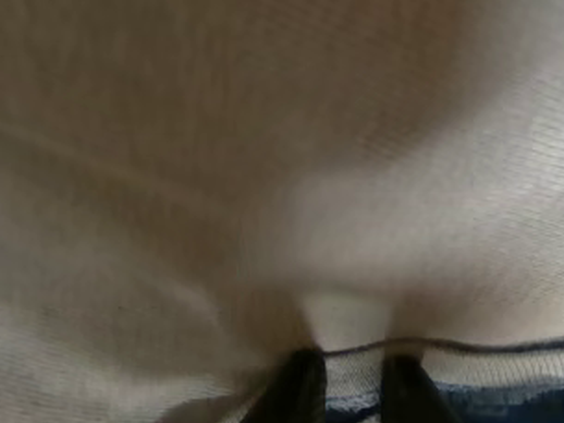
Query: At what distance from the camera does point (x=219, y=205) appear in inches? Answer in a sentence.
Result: The range from the camera to point (x=219, y=205) is 3.0 inches.
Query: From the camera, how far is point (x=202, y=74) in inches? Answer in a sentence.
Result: Point (x=202, y=74) has a depth from the camera of 2.6 inches.
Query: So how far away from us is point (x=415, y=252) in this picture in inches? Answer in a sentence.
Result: The picture puts point (x=415, y=252) at a depth of 3.1 inches.
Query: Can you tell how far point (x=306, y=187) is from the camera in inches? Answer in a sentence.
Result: The distance between the lens and point (x=306, y=187) is 2.9 inches.
